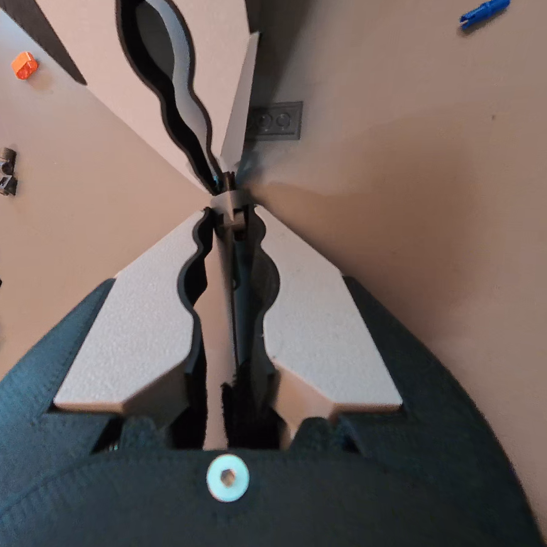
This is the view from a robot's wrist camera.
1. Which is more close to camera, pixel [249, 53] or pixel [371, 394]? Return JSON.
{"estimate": "pixel [371, 394]"}
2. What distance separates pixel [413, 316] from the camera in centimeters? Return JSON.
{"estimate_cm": 13.9}
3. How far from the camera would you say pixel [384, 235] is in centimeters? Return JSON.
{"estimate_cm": 14.1}
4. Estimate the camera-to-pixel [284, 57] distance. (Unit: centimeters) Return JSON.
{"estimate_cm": 14.7}
